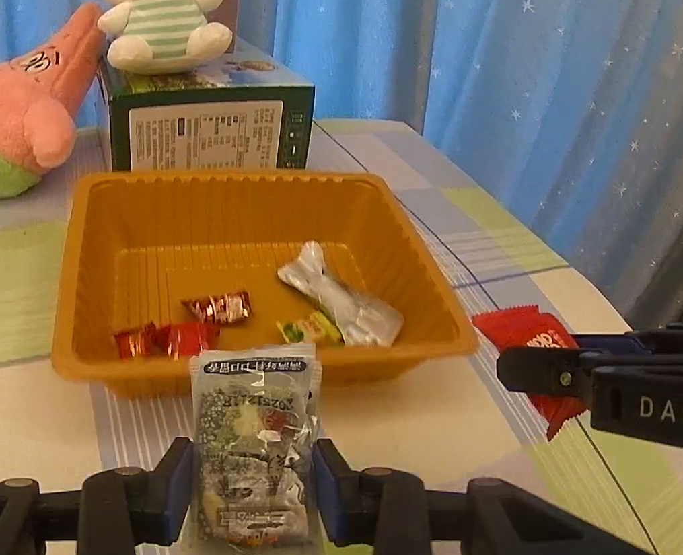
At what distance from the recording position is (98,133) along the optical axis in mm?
585

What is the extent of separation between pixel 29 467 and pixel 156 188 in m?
0.245

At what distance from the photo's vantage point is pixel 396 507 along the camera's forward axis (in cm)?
8.5

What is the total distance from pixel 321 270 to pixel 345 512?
0.318m

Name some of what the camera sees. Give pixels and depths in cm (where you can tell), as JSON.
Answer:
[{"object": "green-yellow sweet", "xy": [312, 329], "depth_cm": 37.8}, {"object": "tray", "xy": [268, 227], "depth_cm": 45.0}, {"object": "silver wrapper", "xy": [339, 295], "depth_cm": 39.5}, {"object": "clear packet", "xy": [254, 440]}]

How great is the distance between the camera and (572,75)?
840 mm

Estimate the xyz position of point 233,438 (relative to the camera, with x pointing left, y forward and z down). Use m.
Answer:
(0.032, 0.142, 0.048)

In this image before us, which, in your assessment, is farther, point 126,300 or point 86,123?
point 86,123

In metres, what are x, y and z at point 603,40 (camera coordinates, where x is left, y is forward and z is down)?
(-0.530, 0.813, -0.470)

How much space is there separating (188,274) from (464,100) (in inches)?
27.52

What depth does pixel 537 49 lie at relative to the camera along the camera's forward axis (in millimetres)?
788

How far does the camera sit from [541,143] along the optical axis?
93.0 centimetres

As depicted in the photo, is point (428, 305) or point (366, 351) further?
point (428, 305)

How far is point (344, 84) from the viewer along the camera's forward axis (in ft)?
2.749

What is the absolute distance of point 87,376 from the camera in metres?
0.239

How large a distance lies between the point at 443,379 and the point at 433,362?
0.019 metres

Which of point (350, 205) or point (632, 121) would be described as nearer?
point (350, 205)

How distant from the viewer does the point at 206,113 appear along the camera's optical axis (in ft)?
1.459
